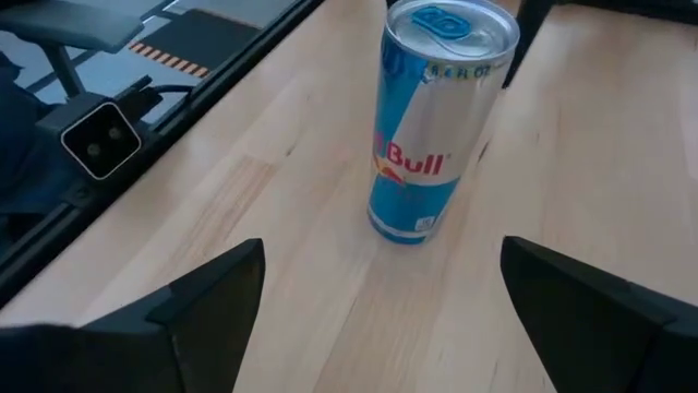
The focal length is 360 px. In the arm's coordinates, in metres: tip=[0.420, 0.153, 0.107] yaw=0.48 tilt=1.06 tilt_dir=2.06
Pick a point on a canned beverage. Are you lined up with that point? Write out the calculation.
Canned beverage: at (449, 37)
Spot straight below the gripper: (369, 356)
Offset right in the image ~ 0.028 m
Offset up in the image ~ 0.077 m
Image right, in the arm's axes = (cos(yaw), sin(yaw)) = (cos(0.48), sin(0.48)) = (0.887, 0.462)
Image up, in the arm's axes = (-sin(yaw), cos(yaw)) = (-0.462, 0.887)
Move = offset right * image right + offset up * image up = 0.028 * (0.887, 0.462) + 0.077 * (-0.462, 0.887) = (-0.011, 0.081) m
Goal = tip + move = (0.420, 0.153) + (-0.011, 0.081) = (0.409, 0.234) m
Length of the move = sqrt((-0.011)**2 + 0.081**2) = 0.082 m
Lined up (within 0.02 m)? 0.082 >= 0.02, so no
